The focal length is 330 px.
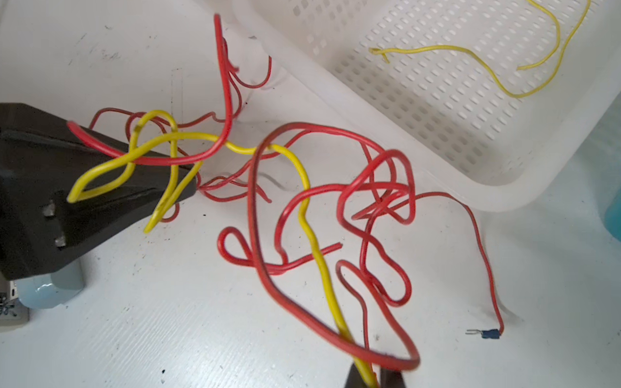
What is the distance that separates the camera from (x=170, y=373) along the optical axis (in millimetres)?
299

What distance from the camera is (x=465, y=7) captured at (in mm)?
319

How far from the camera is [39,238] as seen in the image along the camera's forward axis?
18.4 centimetres

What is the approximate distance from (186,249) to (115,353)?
0.10 metres

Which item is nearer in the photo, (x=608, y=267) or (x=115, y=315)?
(x=608, y=267)

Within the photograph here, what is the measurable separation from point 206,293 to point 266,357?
76 millimetres

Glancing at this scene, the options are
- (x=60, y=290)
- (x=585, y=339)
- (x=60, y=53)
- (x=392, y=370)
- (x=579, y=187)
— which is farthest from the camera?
(x=60, y=53)

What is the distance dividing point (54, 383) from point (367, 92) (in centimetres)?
36.0

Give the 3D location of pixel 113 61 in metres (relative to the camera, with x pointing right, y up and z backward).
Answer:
(-0.216, 0.141, -0.423)

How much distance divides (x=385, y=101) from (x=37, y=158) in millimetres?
249

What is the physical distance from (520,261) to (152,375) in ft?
1.04

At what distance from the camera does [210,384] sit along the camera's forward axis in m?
0.29

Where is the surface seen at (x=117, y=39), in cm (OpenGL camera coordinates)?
(-21.8, 16.9, -43.2)

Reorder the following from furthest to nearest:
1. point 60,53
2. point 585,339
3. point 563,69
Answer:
point 60,53 → point 563,69 → point 585,339

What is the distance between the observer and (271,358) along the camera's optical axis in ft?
0.92

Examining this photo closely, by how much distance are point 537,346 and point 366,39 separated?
30.7 cm

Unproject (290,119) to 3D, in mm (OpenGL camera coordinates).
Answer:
(-16, 70, -340)

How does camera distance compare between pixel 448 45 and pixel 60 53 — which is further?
pixel 60 53

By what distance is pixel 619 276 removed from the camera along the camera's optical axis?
0.22m

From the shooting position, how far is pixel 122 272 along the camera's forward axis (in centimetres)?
33.8

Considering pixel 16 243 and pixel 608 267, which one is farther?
pixel 608 267

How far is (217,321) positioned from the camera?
30.0cm

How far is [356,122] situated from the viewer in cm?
20.7
